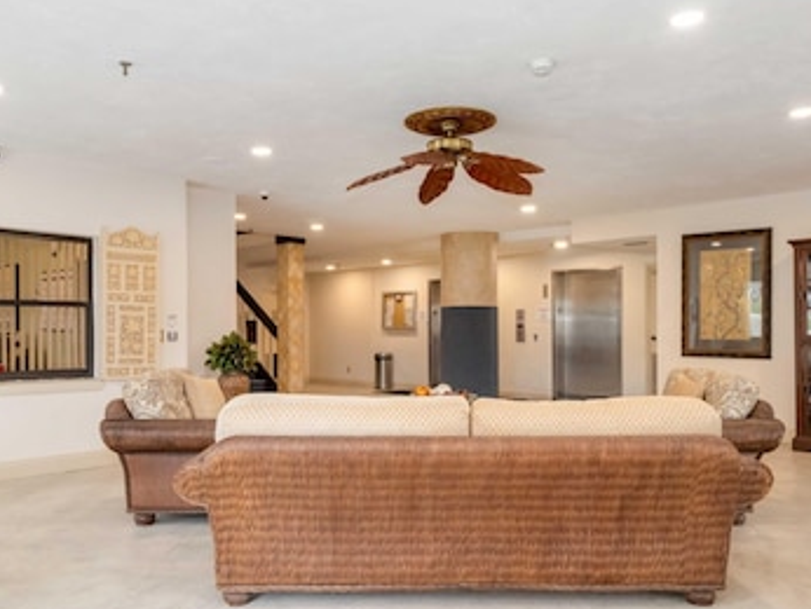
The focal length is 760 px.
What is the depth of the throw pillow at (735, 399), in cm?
439.5
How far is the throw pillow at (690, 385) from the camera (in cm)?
506.8
